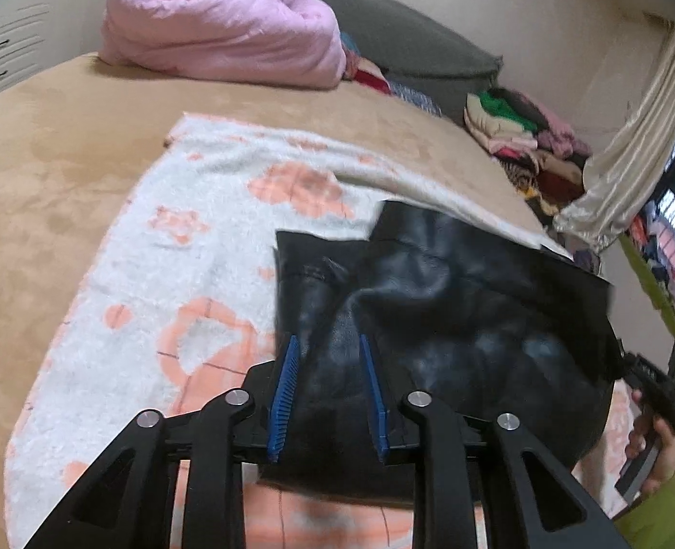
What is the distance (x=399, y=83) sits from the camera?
1.558 metres

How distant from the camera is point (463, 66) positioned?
1.462 m

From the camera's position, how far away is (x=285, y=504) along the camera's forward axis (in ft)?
0.479

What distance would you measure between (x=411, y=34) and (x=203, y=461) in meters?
2.085

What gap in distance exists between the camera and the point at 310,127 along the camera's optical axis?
0.587m

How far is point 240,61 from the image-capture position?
62.1 cm

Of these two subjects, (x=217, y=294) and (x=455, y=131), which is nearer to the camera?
(x=217, y=294)

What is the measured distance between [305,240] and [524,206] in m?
1.003

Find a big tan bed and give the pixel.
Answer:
(40, 167)

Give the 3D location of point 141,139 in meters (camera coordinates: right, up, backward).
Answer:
(-0.299, 0.207, -0.349)

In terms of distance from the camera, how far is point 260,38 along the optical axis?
0.581 metres

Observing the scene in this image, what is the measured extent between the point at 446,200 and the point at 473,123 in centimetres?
143.2

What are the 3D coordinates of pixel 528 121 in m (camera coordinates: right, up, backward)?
(1.139, 0.895, -1.316)

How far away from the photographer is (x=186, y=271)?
238 millimetres

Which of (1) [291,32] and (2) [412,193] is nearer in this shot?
(2) [412,193]

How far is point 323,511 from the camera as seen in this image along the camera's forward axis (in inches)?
5.96

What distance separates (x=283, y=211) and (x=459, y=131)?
1.528 m

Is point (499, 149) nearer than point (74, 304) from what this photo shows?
No

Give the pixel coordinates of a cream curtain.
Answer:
[637, 143]
